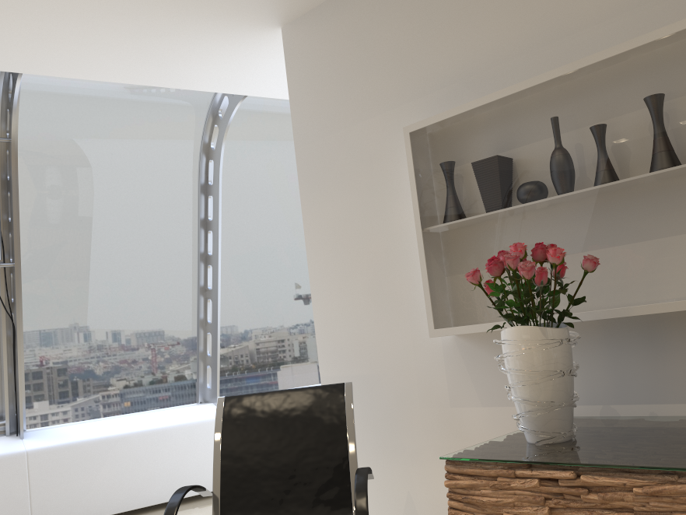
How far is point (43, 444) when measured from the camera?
500 cm

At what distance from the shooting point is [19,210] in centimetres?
514

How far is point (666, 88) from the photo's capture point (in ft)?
7.37

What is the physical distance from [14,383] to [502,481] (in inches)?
173

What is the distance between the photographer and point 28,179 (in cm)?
518

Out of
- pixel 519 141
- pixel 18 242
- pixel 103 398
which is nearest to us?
pixel 519 141

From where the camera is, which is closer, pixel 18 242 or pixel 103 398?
pixel 18 242

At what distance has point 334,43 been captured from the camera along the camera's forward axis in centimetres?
357

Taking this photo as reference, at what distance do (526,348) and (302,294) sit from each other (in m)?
4.53

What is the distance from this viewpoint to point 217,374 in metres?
5.86

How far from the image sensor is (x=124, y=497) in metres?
5.19

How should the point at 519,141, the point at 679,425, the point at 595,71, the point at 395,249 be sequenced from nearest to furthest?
the point at 679,425, the point at 595,71, the point at 519,141, the point at 395,249

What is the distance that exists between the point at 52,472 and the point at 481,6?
14.0 feet

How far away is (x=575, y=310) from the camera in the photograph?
2461mm

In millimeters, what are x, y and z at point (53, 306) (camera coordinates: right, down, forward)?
(-2253, 379, 5383)

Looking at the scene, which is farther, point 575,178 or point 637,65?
point 575,178

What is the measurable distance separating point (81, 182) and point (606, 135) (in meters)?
4.20

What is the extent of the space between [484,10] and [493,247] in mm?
1033

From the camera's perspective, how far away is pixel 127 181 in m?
5.57

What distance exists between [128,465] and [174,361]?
3.34ft

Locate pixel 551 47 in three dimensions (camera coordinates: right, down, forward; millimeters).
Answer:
(819, -825, 2717)

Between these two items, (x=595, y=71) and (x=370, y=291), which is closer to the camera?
(x=595, y=71)

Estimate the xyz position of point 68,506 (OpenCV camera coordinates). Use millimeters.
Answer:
(-1987, 1801, 4980)
